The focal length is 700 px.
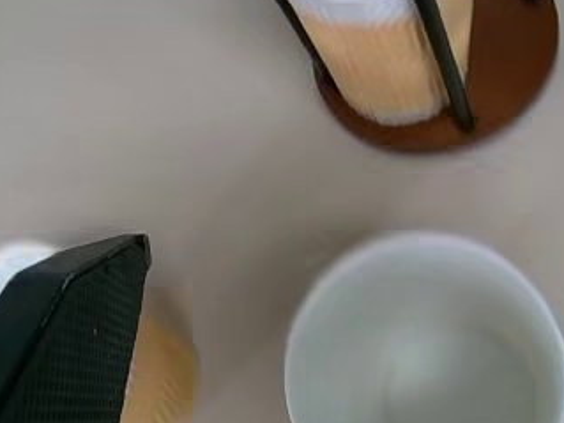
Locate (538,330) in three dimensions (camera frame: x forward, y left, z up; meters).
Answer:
(0.186, -0.069, -0.032)

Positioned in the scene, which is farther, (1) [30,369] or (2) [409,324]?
(2) [409,324]

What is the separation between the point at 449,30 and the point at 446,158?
68mm

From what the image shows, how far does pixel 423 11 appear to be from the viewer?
0.204 m

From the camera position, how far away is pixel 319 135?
12.12 inches

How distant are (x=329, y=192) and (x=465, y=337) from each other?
83 mm

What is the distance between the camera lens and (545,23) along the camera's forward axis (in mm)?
279

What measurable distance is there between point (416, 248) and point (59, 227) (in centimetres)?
20.6

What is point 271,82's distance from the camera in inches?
12.75

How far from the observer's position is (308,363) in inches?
7.98

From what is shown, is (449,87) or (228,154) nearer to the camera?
(449,87)

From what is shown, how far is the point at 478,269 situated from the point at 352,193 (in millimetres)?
103

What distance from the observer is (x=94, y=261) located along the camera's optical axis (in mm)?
87

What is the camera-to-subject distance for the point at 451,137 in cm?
27.9

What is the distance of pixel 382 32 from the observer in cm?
22.2

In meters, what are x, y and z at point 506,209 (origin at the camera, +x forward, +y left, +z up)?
(0.270, -0.088, 0.001)

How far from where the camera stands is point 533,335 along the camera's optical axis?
19.0 centimetres

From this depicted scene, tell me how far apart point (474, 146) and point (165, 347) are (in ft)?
0.479

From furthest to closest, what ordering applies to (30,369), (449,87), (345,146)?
(345,146), (449,87), (30,369)

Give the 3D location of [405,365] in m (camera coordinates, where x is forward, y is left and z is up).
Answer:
(0.264, -0.047, -0.058)

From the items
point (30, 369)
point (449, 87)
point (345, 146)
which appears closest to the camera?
point (30, 369)

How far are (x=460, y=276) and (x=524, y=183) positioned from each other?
0.081 metres

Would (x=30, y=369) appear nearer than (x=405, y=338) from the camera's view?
Yes
